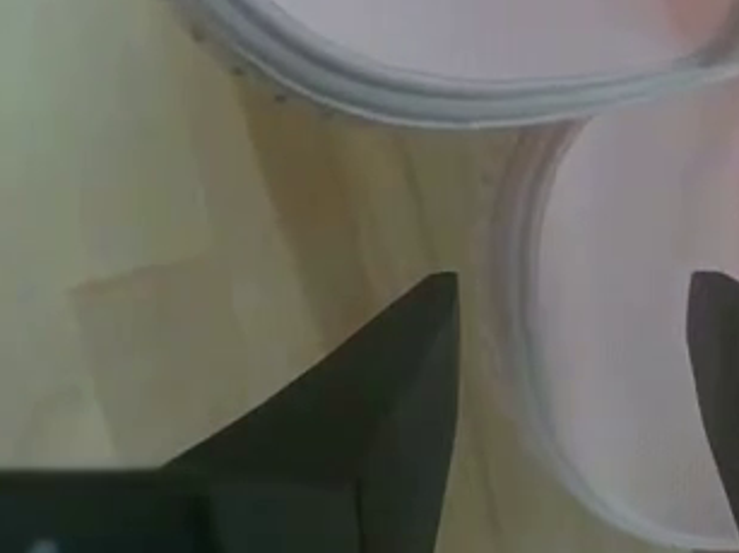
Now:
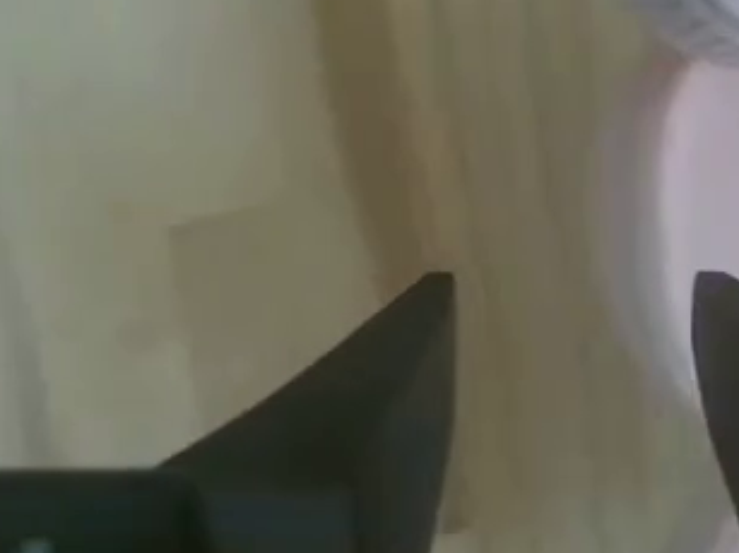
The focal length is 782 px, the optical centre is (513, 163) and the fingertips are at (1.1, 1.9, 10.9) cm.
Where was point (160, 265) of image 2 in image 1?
[72, 328]
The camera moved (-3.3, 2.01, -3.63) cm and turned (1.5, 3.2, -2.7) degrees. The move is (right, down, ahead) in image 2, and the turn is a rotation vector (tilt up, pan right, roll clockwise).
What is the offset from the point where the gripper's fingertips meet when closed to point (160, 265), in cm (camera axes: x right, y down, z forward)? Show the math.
Same point in image 1: (72, 328)
Lens distortion: small
Without the rotation = (72, 328) rotated by (-1.5, -3.2, 2.7) degrees = (2, 333)
Parallax in x = 2 - 160 = -158 px
Pixels from centre = 2 - 513 = -511 px
Depth = (focal length * move right - pixels from centre * move ahead) / parallax = (782 * (-3.3) - (-511) * (-3.63)) / (-158) = (-2580.6 - 1854.93) / (-158) = -4435.53 / (-158) = 28.1 cm
Right of the camera ≈ -12.8 cm
Down from the camera ≈ 3.7 cm
Offset = (right, down, depth) - fingertips = (-12.8, 3.7, 28.1) - (1.1, 1.9, 10.9) = (-13.9, 1.8, 17.2) cm
Between the fingers? no
